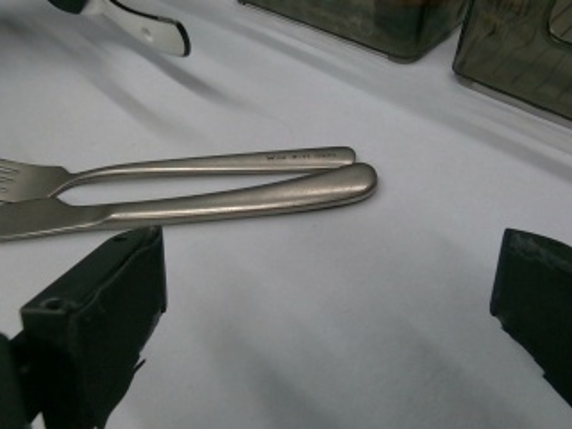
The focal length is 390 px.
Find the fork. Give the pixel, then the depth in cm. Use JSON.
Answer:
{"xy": [133, 170], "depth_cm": 17.3}

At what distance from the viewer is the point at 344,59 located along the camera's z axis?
0.216 metres

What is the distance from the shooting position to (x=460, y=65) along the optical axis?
186mm

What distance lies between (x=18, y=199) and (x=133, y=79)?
9.6 cm

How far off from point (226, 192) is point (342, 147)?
0.177 feet

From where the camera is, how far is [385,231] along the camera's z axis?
14.3 cm

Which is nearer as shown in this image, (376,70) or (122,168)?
(122,168)

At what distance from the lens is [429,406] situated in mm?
106

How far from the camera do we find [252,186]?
0.161m

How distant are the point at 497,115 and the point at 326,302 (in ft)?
0.400

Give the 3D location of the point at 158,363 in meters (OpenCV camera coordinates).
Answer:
(-0.040, 0.047, 0.121)

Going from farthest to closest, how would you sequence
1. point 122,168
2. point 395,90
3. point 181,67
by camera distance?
point 181,67 → point 395,90 → point 122,168

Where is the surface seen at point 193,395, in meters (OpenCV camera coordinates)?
(-0.027, 0.054, 0.114)

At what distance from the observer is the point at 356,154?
6.67 inches

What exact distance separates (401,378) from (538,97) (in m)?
0.138

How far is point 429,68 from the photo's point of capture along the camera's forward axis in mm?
202

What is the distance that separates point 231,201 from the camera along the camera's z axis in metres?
0.155

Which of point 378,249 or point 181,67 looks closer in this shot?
point 378,249
